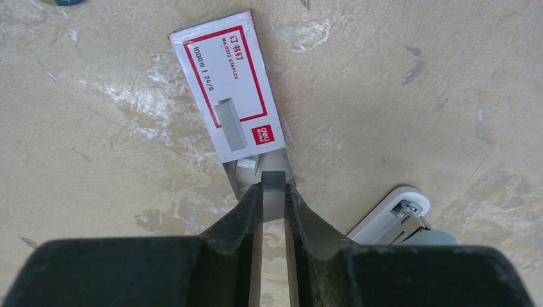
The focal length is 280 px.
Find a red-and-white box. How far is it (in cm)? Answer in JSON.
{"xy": [216, 47], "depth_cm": 12.1}
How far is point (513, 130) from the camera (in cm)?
17.1
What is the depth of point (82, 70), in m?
0.136
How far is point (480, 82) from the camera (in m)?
0.153
